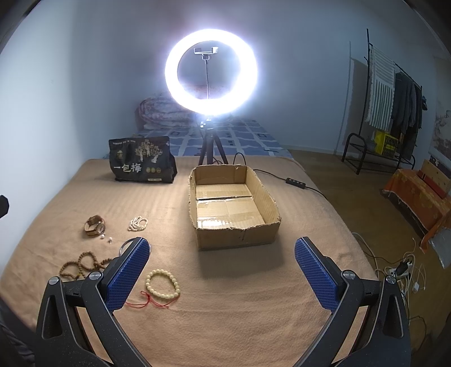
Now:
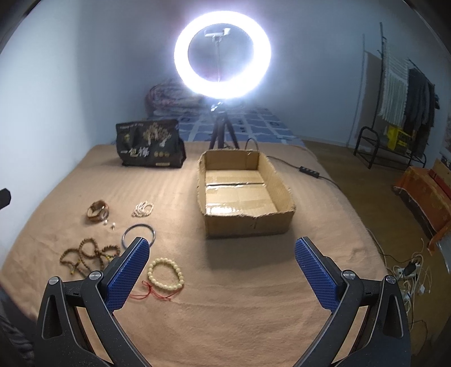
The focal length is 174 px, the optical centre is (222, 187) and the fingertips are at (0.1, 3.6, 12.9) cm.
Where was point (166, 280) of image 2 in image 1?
[163, 290]
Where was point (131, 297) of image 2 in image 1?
[131, 306]
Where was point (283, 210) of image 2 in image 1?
[269, 221]
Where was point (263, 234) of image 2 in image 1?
[251, 245]
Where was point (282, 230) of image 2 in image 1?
[269, 240]
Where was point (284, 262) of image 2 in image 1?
[272, 270]
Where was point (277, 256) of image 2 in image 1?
[265, 264]
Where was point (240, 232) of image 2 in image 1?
[229, 244]
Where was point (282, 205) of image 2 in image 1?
[268, 217]
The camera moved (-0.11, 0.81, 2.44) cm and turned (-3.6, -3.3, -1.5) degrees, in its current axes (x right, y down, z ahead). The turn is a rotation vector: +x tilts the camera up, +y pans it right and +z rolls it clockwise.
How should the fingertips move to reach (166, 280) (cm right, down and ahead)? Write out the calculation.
In image 1: (163, 290)
Lens distortion: too large to triangulate
Depth: about 23.7 cm
Right of the camera: about -8.8 cm
Down from the camera: about 14.8 cm
From the fingertips = (right, down, depth) - fingertips = (-8.8, 14.8, 23.7) - (0.1, 3.6, 12.9) = (-8.9, 11.2, 10.8) cm
Between the fingers? no
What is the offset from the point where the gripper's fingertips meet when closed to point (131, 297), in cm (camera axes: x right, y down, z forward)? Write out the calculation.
In image 1: (131, 306)
Lens distortion: too large to triangulate
Depth: about 20.4 cm
Right of the camera: about -14.2 cm
Down from the camera: about 17.1 cm
From the fingertips = (right, down, depth) - fingertips = (-14.2, 17.1, 20.4) - (0.1, 3.6, 12.9) = (-14.3, 13.5, 7.5) cm
Between the fingers? no
